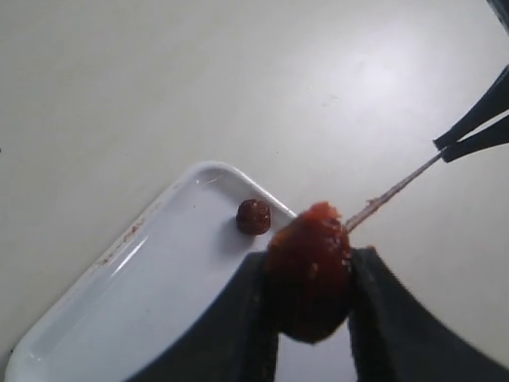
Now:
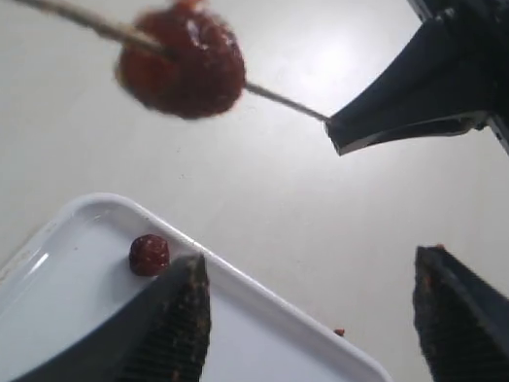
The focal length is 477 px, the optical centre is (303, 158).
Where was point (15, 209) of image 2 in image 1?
[146, 170]
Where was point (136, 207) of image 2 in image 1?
[242, 175]
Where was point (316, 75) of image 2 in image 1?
[392, 71]
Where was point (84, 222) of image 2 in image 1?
[200, 185]
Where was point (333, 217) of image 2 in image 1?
[409, 200]
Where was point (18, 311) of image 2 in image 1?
[152, 252]
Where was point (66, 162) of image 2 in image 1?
[184, 134]
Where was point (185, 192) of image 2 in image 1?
[279, 167]
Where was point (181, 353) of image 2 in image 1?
on the gripper
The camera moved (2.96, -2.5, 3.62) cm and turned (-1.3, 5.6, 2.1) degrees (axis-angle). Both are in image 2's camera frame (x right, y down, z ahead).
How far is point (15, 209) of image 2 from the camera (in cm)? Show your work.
Match in image 1: (146, 170)
Lens distortion: small
With the camera's turn undone = (146, 170) rotated by (1.3, -5.6, -2.1) degrees = (93, 166)
Shift in x = 93 - 15 = 78 px
Pixels from centre = 93 - 303 = -210 px
Depth = (focal length × move right - pixels from centre × move ahead) / shift = (477 × 2.96 - (-210) × 3.62) / 78 = (1411.92 - (-760.2)) / 78 = 2172.12 / 78 = 27.8 cm
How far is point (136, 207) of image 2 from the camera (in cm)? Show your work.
Match in image 1: (242, 175)
Lens distortion: small
With the camera's turn undone = (242, 175) rotated by (1.3, -5.6, -2.1) degrees = (194, 167)
Shift in x = 194 - 136 = 58 px
Pixels from centre = 194 - 303 = -109 px
Depth = (focal length × move right - pixels from centre × move ahead) / shift = (477 × 2.96 - (-109) × 3.62) / 58 = (1411.92 - (-394.58)) / 58 = 1806.5 / 58 = 31.1 cm
